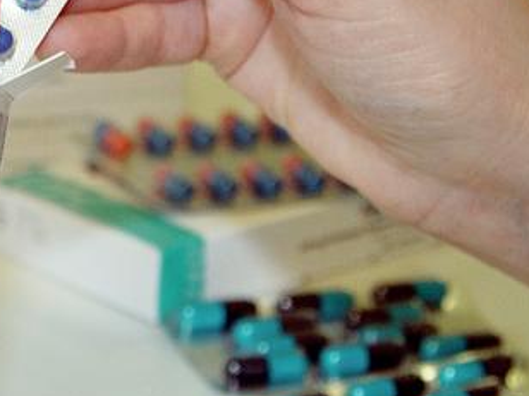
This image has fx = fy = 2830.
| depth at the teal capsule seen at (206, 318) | 27.2 in |
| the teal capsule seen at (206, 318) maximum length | 0.9 in |
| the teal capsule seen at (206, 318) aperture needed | 0.3 in |
